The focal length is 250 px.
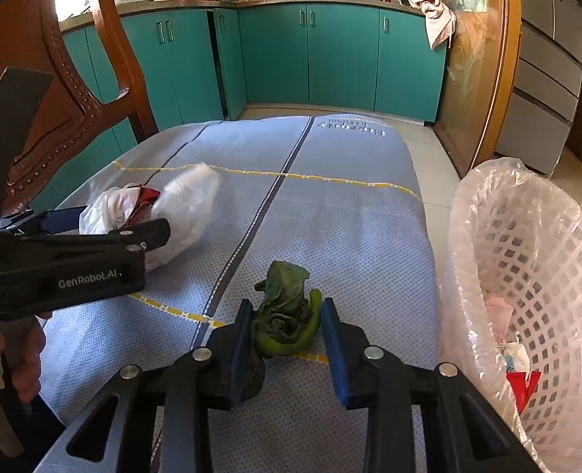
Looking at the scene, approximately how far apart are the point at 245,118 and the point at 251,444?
1.568 meters

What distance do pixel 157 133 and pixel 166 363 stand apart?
36.7 cm

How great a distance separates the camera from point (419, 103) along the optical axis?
125.7cm

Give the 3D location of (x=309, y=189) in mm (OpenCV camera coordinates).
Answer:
(16, -40, 215)

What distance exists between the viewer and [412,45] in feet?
3.276

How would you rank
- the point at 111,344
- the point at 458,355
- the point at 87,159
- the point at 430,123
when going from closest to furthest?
the point at 458,355
the point at 111,344
the point at 87,159
the point at 430,123

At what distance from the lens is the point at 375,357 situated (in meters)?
0.073

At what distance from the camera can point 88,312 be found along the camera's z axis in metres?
0.139

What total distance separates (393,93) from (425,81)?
228 millimetres

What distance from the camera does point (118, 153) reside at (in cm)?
61.6

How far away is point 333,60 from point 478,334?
5.134 ft

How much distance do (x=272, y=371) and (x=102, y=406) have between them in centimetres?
8.6

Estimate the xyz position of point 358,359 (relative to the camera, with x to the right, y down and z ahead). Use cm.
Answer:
(2.3, 4.1, 7.5)

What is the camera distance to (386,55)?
1.096m

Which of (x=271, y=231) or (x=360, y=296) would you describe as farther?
(x=271, y=231)

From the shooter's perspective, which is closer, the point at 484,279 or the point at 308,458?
the point at 308,458

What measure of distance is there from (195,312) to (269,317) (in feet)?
0.182

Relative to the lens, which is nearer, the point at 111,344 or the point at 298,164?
the point at 111,344

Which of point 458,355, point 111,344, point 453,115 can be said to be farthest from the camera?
point 453,115

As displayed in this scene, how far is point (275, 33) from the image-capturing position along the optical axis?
3.693 ft

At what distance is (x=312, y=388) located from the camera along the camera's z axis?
0.352 feet

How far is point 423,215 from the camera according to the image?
0.187 m

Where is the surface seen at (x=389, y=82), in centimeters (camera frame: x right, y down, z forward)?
(58.5, -92.0, 121.9)
